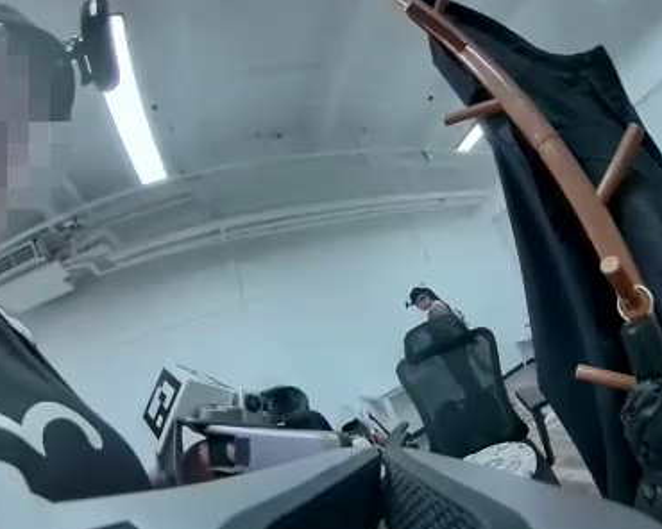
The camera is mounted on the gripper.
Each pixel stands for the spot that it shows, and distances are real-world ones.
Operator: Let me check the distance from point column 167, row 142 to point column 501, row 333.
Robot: Between point column 167, row 142 and point column 501, row 333, the distance is 5.11m.
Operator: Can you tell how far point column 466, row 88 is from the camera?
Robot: The scene depth at point column 466, row 88 is 0.42m.
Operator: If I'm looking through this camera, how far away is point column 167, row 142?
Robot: Measured from the camera, point column 167, row 142 is 2.94m away.
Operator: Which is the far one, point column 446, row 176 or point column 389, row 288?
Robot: Checking point column 446, row 176 against point column 389, row 288, the farther from the camera turns out to be point column 446, row 176.
